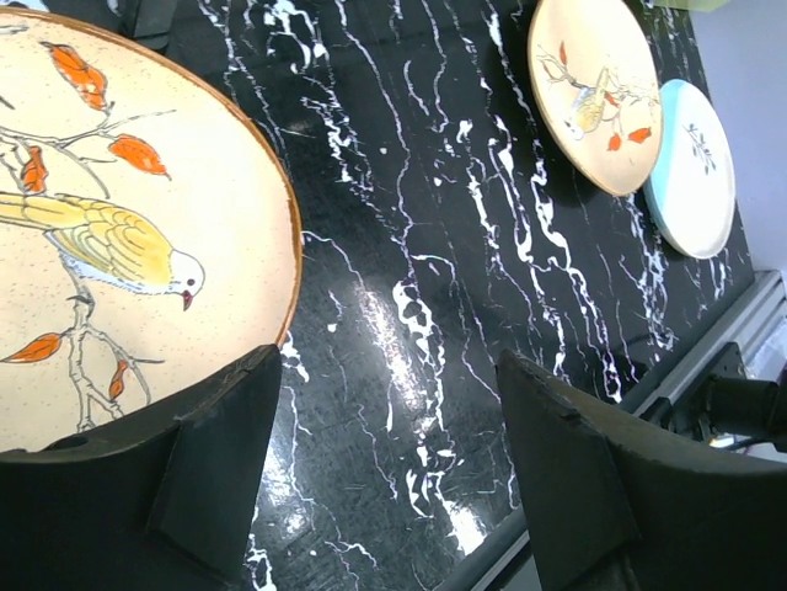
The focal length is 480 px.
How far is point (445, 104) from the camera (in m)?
0.362
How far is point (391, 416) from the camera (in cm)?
31.7
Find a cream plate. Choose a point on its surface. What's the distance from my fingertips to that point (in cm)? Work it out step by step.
Where the fingertips would meet: at (389, 362), depth ≈ 14.9 cm
Cream plate: at (690, 187), depth ≈ 55.5 cm
Ahead = object depth − fingertip depth = 55.5 − 14.9 = 40.6 cm
Right of the fingertips ≈ 34.7 cm
Down from the fingertips ≈ -15.0 cm
Straight-line distance = √(ahead² + right² + down²) = √(40.6² + 34.7² + (-15.0)²) = 55.5 cm
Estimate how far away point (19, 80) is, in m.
0.205
